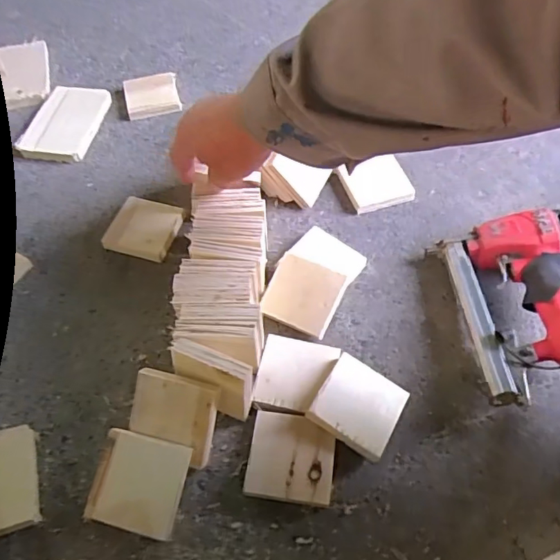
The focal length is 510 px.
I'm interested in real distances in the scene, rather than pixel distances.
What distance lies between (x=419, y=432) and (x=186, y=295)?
249mm

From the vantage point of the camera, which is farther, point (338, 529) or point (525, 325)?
point (525, 325)

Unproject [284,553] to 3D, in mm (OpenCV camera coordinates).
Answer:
(4, 225, 424)

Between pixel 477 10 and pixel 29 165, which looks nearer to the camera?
pixel 477 10

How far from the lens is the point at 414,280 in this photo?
56.5cm

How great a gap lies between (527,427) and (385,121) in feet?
1.042

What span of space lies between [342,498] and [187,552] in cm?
13.8

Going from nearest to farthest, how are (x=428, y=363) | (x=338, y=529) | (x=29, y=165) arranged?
(x=338, y=529) < (x=428, y=363) < (x=29, y=165)

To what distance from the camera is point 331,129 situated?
1.167 ft

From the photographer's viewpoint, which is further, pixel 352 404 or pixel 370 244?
pixel 370 244

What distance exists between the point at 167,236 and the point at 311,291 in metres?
0.181

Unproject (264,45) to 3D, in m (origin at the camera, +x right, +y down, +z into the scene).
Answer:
(-0.024, -0.367, 0.804)

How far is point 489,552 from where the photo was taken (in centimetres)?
41.9

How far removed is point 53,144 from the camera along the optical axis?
0.676 meters

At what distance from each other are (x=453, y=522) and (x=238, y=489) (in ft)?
0.607

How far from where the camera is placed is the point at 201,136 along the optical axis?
0.463m

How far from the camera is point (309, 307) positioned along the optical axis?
20.64 inches

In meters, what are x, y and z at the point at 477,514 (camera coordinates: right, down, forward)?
(0.168, 0.199, 0.436)

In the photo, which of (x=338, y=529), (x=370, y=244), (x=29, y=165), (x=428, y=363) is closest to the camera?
(x=338, y=529)

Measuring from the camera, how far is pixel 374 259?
0.582 meters

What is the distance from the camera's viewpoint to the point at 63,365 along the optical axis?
0.526 meters

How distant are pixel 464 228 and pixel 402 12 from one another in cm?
36.8

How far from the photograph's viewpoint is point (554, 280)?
49.6cm
